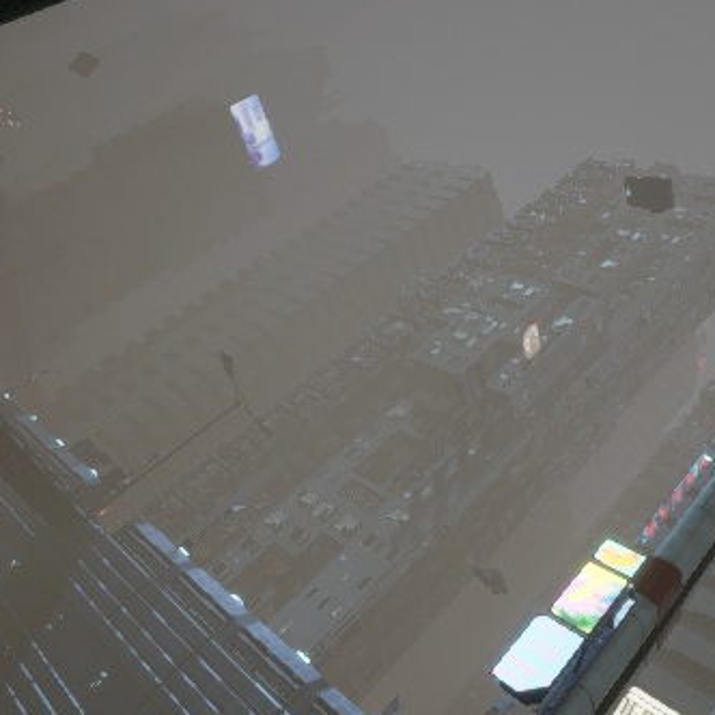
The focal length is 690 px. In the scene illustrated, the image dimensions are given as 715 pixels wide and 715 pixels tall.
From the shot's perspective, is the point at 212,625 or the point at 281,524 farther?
the point at 281,524

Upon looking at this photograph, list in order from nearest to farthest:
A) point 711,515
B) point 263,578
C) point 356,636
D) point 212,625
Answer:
point 711,515, point 212,625, point 356,636, point 263,578

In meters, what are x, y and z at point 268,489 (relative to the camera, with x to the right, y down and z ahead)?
(-7.58, 12.19, 61.85)

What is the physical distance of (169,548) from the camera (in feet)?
132

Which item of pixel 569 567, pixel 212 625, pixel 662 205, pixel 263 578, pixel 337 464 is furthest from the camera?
pixel 569 567

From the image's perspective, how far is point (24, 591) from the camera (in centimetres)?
4016

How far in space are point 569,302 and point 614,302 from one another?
4.60 m

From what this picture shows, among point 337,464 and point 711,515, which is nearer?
point 711,515

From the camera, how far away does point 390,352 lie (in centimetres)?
6893

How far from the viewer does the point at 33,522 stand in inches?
1757

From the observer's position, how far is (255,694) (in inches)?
1167

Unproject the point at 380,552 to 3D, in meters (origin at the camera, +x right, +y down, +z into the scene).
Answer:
(1.94, 15.32, 52.00)

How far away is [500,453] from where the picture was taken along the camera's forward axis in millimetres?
56298

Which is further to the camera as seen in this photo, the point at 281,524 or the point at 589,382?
the point at 589,382

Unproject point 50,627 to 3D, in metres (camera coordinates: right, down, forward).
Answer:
(-15.87, 14.49, 37.20)

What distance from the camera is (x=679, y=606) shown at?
48.0 ft

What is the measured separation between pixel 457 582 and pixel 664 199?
34.4 metres

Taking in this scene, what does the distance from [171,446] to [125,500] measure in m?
7.76

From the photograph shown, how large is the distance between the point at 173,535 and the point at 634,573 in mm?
48931

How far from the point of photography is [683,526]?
1510 cm

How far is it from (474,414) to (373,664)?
23.1m

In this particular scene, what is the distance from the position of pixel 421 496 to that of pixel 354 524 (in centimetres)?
588

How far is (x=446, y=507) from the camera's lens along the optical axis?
53.5 metres
